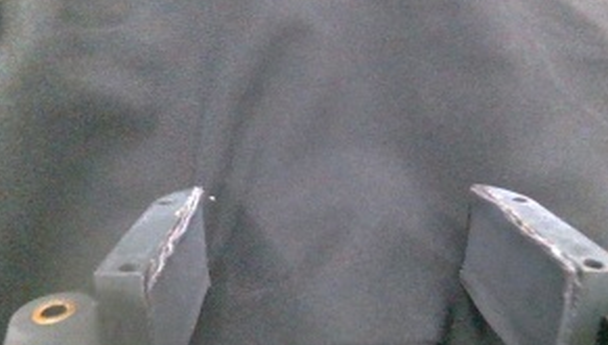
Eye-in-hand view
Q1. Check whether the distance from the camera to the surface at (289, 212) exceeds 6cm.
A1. yes

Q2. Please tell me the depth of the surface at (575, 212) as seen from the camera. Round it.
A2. 14cm from the camera.

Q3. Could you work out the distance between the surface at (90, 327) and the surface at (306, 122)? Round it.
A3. The distance is about 11cm.

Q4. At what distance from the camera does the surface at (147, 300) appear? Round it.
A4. It's roughly 7cm from the lens.

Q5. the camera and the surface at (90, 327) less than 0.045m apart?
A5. no

